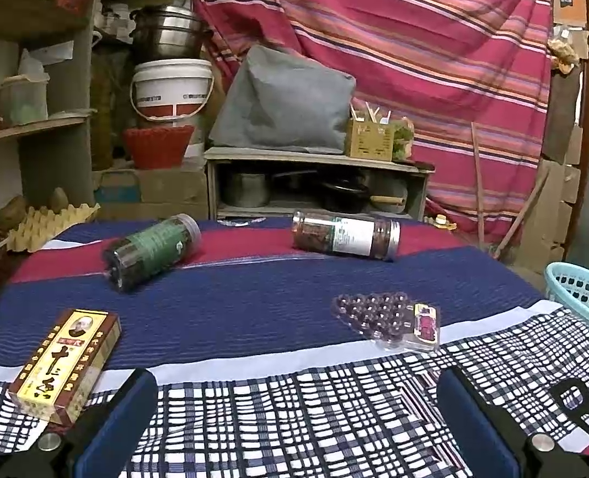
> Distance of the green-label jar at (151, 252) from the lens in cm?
Close to 37.3 cm.
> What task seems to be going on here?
A gripper seems to be getting ready to pick up one of the items laid out on the cloth-covered table.
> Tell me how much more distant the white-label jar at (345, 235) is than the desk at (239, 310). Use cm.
Something like 12.1 cm.
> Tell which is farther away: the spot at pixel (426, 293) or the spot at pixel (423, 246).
The more distant is the spot at pixel (423, 246).
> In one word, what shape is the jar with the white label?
Cylindrical
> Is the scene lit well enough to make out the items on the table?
Yes, the table is lit well enough to make out the items on it clearly.
